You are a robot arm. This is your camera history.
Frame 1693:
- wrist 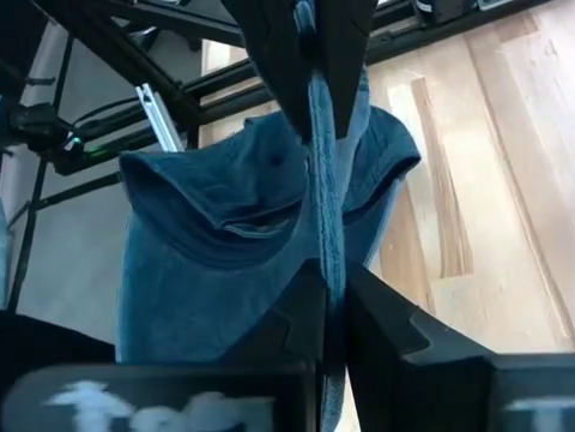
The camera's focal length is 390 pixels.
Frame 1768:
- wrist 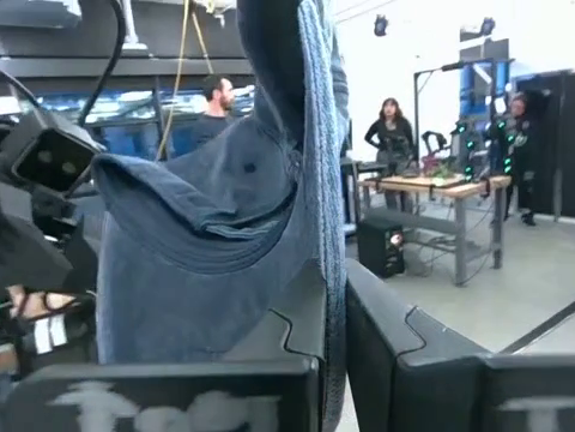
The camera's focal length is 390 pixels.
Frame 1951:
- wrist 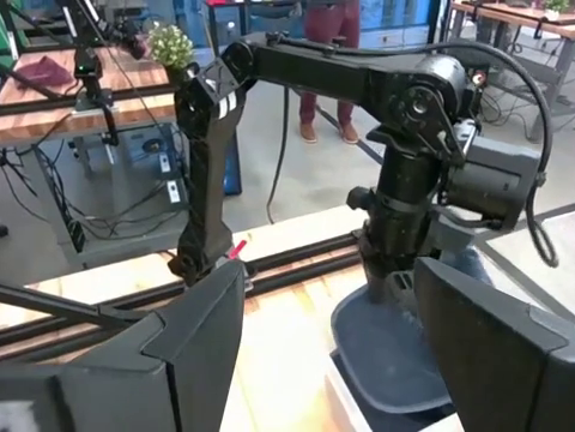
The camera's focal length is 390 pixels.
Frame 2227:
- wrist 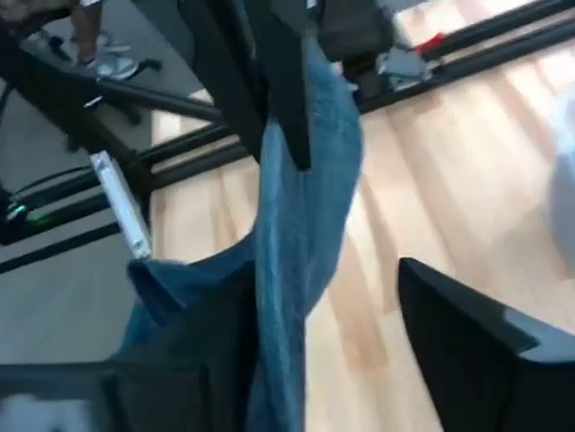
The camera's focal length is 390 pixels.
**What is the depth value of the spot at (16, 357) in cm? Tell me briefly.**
It's roughly 157.8 centimetres from the lens.

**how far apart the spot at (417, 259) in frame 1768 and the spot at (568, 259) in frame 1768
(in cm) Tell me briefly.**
Just about 135.3 centimetres.

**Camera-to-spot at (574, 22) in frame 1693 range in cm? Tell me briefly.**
Around 39.8 centimetres.

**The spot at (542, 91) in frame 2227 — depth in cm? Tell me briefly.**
I'd estimate 48.5 centimetres.

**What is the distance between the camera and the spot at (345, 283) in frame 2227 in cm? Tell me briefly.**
It's 44.8 centimetres away.

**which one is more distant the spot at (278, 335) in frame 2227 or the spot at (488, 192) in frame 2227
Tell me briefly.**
Looks like the spot at (488, 192) in frame 2227.

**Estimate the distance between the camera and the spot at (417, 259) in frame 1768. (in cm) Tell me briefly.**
Close to 391.7 centimetres.

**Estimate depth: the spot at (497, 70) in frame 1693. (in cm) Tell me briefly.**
The spot at (497, 70) in frame 1693 sits about 41.7 centimetres away.

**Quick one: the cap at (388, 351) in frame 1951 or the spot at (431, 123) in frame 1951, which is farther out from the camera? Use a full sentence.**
The cap at (388, 351) in frame 1951 is the more distant one.

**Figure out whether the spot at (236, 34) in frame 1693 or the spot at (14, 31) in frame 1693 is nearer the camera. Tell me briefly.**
It's the spot at (236, 34) in frame 1693.

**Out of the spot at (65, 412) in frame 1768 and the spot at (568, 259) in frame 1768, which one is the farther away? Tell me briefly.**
The spot at (568, 259) in frame 1768 is deeper.

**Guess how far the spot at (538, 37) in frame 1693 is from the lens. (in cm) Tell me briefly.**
Roughly 41.0 centimetres from the viewpoint.

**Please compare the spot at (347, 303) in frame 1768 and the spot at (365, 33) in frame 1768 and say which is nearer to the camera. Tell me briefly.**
Looks like the spot at (347, 303) in frame 1768.

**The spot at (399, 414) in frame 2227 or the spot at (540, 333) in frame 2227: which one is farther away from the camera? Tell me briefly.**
The spot at (399, 414) in frame 2227 is farther.

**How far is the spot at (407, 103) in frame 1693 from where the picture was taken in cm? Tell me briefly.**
The depth is 45.1 centimetres.

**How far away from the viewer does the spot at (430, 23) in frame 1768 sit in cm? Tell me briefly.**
Close to 473.7 centimetres.

